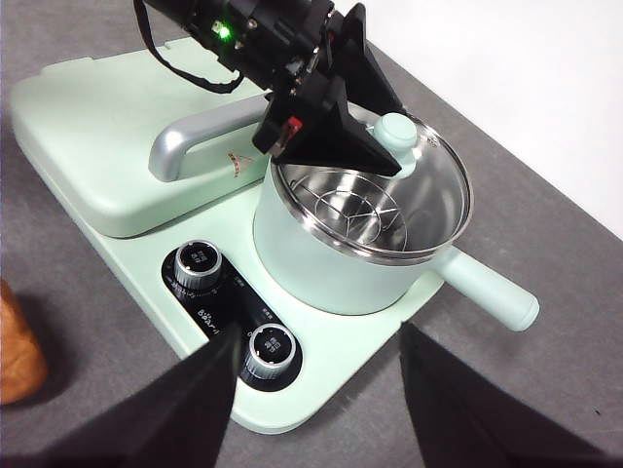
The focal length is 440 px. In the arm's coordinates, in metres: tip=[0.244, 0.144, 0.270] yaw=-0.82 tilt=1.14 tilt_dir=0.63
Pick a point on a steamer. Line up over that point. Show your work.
Steamer: at (321, 253)
Where the gripper would land: below the image
Error right in the image ≈ 0.032 m
Error up in the image ≈ 0.131 m
Image right, in the arm's axes = (cos(yaw), sin(yaw)) = (cos(-0.82), sin(-0.82)) = (0.682, -0.731)
Image up, in the arm's axes = (-sin(yaw), cos(yaw)) = (0.731, 0.682)
Move = error right * image right + error up * image up = 0.032 * (0.682, -0.731) + 0.131 * (0.731, 0.682) = (0.118, 0.066) m
Target = tip + move = (0.244, 0.144) + (0.118, 0.066) = (0.362, 0.210) m
Length of the move = sqrt(0.118^2 + 0.066^2) = 0.135 m
Lined up before the move (within 0.02 m)? 0.135 >= 0.02, so no
